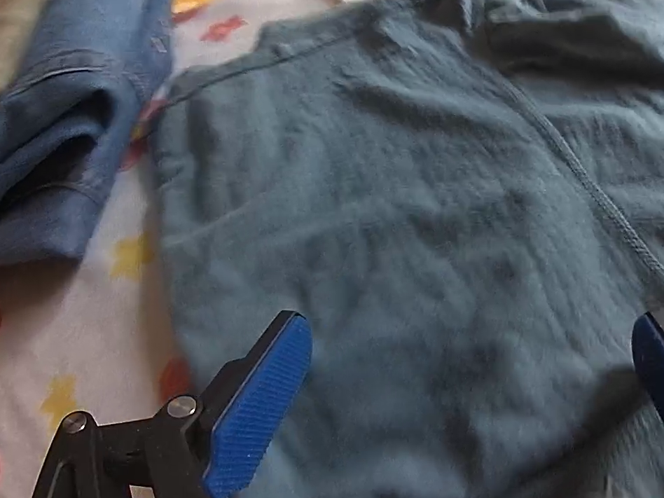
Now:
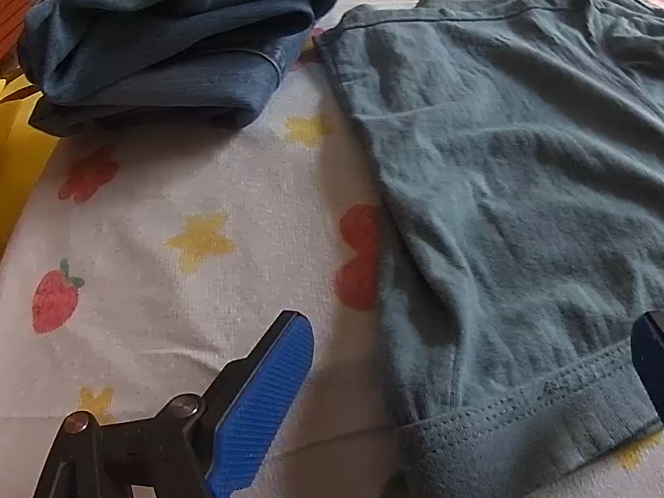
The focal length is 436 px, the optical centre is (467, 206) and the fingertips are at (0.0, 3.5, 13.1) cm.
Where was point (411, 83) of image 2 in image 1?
[222, 175]
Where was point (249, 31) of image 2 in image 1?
[45, 167]
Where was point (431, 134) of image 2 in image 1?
[232, 256]
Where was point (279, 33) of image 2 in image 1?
[79, 154]
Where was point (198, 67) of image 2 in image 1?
[15, 220]
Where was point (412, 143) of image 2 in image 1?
[206, 279]
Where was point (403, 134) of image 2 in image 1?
[198, 267]
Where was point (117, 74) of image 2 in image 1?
out of view
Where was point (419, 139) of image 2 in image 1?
[216, 268]
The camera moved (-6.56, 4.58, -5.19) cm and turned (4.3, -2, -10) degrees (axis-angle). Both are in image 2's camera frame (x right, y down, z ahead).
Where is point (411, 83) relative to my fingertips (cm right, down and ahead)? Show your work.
Same point in image 1: (222, 175)
Lens distortion: too large to triangulate
Estimated depth ≈ 22.0 cm
Right of the camera ≈ -2.9 cm
Down from the camera ≈ -6.4 cm
From the fingertips = (right, down, depth) − fingertips = (-2.9, -6.4, 22.0) − (0.0, 3.5, 13.1) = (-2.9, -9.9, 8.9) cm
Between the fingers? no
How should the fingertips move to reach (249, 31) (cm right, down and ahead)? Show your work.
Same point in image 1: (45, 167)
Lens distortion: too large to triangulate
Estimated depth ≈ 18.1 cm
Right of the camera ≈ -10.7 cm
Down from the camera ≈ -8.6 cm
From the fingertips = (right, down, depth) − fingertips = (-10.7, -8.6, 18.1) − (0.0, 3.5, 13.1) = (-10.7, -12.1, 5.0) cm
Between the fingers? no
